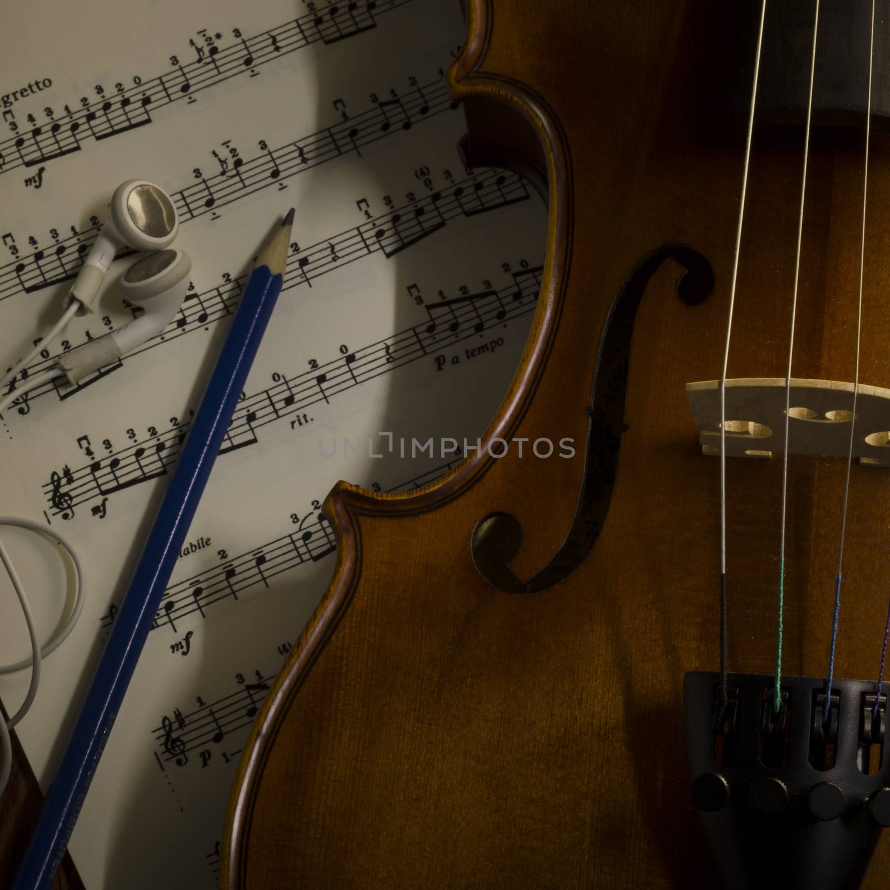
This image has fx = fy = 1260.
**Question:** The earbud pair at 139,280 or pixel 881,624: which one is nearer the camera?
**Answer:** pixel 881,624

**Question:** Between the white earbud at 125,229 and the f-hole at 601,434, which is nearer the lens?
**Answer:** the f-hole

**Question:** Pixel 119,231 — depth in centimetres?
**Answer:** approx. 27.6 cm

